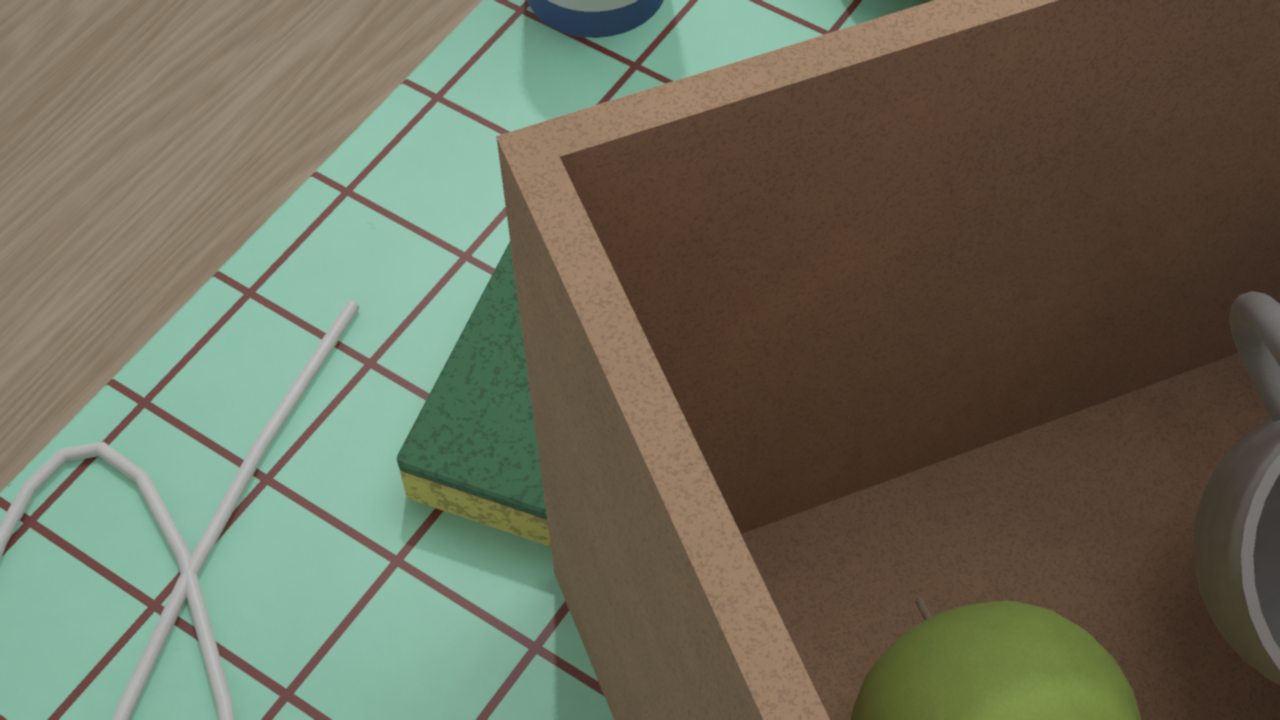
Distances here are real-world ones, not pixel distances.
Determine the distance from the point at <527, 537> to the point at <1275, 208>. Tell me briefly.
Answer:
Straight line: 25.9 cm.
Distance from camera: which is greater, the point at <527, 537> or the point at <189, 121>? Tell me briefly.
Answer:
I think the point at <189, 121>.
Less than 30 cm between the lens and the point at <1275, 208>? Write 1 for yes and 0 for no.
Answer:
0
Could you estimate how far the point at <107, 278> is from the camera? Tell me briefly.
Answer:
It's roughly 149.0 cm from the lens.
